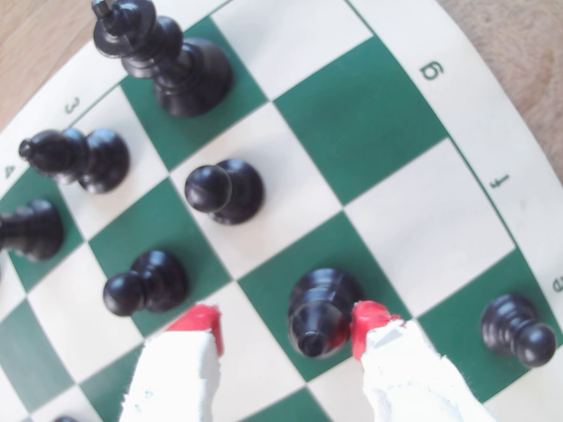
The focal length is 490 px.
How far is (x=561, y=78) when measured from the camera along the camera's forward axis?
0.401 feet

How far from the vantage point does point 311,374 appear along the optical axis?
0.133 m

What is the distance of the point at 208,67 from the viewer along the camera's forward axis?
0.423 ft

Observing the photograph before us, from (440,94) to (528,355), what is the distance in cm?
7.6

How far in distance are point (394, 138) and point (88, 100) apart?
9.9cm

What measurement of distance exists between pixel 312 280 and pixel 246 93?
0.057 meters

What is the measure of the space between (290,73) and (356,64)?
1.9 cm

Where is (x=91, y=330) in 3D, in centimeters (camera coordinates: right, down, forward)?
(-6.4, 3.9, 14.4)

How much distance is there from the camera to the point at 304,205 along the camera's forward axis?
134 millimetres

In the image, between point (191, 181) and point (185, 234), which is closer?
point (191, 181)

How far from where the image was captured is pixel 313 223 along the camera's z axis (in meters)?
0.133

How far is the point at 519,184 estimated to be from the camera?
0.406 ft

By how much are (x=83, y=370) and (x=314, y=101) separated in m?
0.117

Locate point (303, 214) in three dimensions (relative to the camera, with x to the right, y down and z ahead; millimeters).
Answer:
(6, 1, 134)

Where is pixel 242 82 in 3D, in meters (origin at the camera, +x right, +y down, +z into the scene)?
(-0.012, -0.038, 0.137)

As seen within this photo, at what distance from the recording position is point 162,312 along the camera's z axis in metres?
0.136

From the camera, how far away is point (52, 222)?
0.467 feet

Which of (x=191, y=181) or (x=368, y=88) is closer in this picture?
(x=191, y=181)

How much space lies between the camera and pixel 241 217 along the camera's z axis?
13.2cm

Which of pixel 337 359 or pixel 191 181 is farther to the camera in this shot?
pixel 337 359

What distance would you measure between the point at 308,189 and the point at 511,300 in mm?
65
